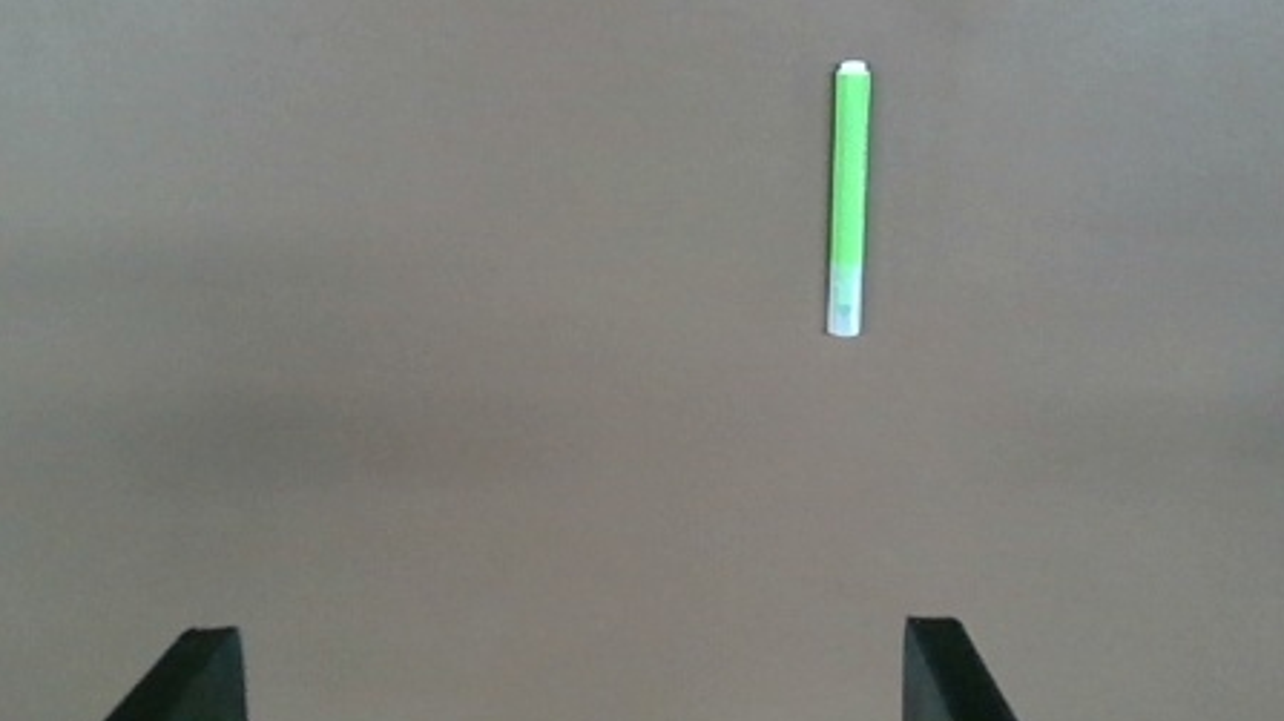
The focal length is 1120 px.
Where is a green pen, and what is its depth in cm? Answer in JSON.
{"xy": [854, 78], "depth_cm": 52.8}
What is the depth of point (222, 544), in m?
0.57
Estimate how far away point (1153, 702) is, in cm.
57.4
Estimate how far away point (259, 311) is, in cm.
55.2
